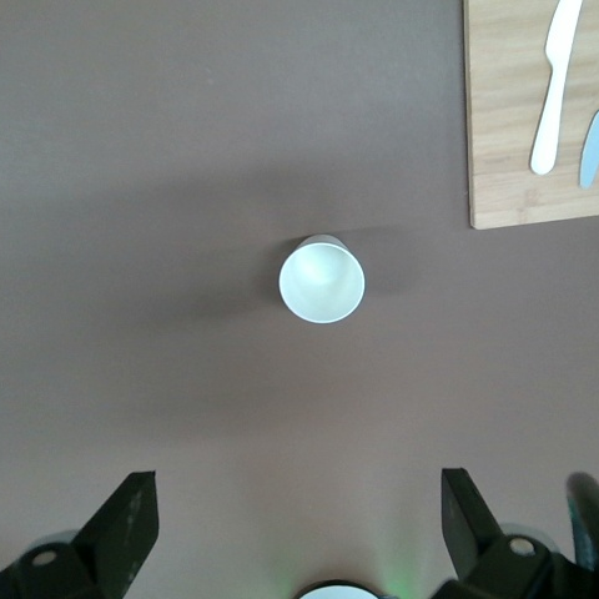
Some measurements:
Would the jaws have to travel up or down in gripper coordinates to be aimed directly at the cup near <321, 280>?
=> up
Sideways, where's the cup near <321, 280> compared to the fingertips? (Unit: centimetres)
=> right 0.4
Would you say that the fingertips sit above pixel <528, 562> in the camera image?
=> yes
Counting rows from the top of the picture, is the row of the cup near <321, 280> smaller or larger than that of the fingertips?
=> smaller
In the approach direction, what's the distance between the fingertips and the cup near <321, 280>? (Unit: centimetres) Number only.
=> 34.8
